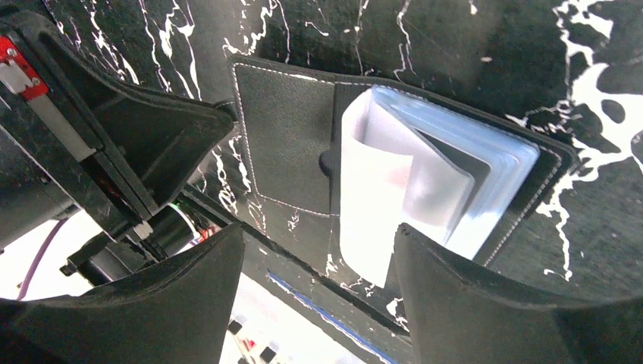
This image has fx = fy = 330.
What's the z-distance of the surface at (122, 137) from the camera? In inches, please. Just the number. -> 6.3
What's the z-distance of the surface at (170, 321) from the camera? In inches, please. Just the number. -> 3.0
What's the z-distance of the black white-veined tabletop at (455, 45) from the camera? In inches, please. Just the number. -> 4.8
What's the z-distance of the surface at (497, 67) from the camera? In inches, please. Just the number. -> 4.6
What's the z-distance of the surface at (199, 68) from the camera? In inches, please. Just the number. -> 9.1
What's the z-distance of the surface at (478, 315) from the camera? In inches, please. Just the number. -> 2.7
